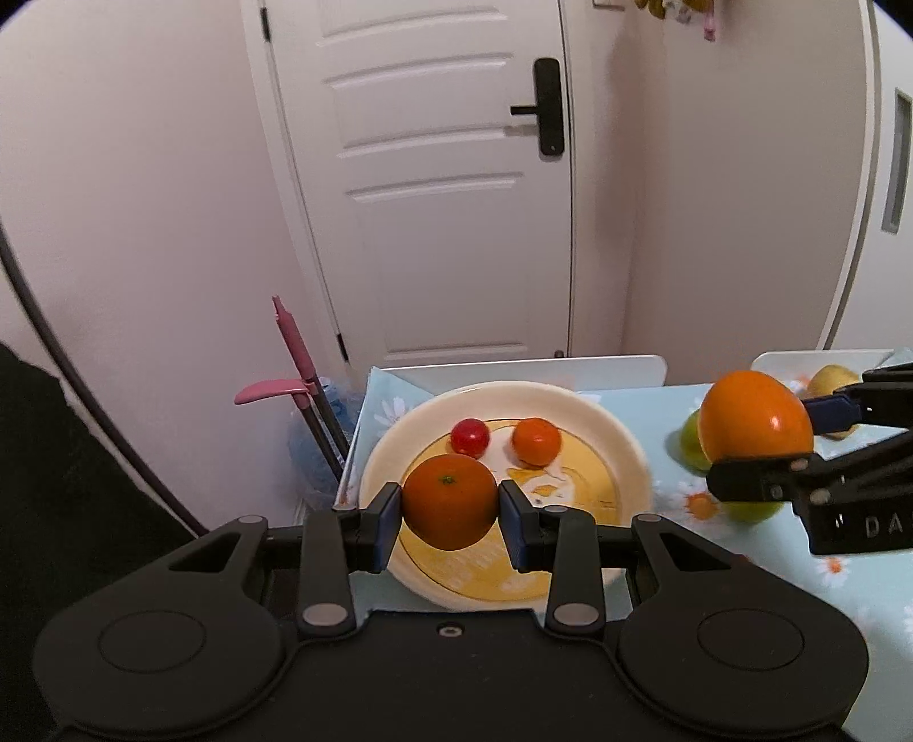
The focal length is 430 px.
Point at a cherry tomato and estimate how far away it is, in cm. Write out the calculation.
Position in the image: (469, 437)
Opposite edges: (450, 431), (488, 442)
Apparent size = sqrt((488 - 450)^2 + (442 - 431)^2) = 40 px
Physical size ≈ 3.0 cm
Distance from the camera = focal length * physical size / apparent size = 430 * 3.0 / 40 = 32.2 cm
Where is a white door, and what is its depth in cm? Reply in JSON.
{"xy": [434, 189], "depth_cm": 107.4}
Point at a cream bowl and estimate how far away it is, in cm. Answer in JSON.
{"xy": [622, 446], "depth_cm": 29.7}
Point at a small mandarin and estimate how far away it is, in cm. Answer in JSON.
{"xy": [449, 501], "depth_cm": 13.6}
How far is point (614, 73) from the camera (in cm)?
81.1
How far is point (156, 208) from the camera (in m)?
0.586
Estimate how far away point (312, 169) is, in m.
1.032
